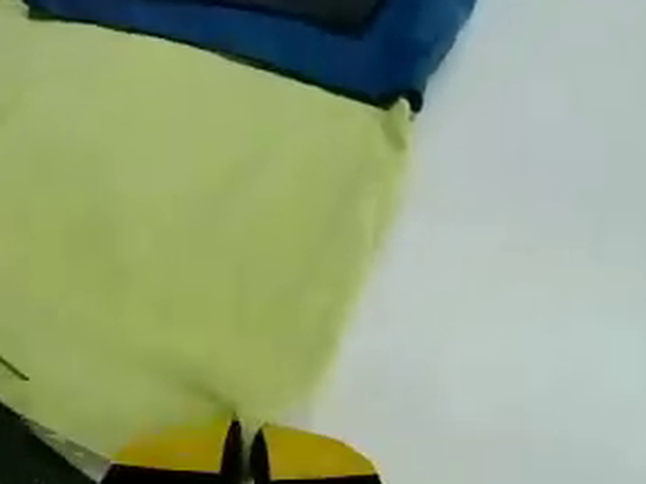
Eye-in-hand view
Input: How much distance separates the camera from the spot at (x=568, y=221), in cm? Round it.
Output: I'd say 21 centimeters.
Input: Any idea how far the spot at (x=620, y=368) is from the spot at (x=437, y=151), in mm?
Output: Straight line: 139 millimeters.
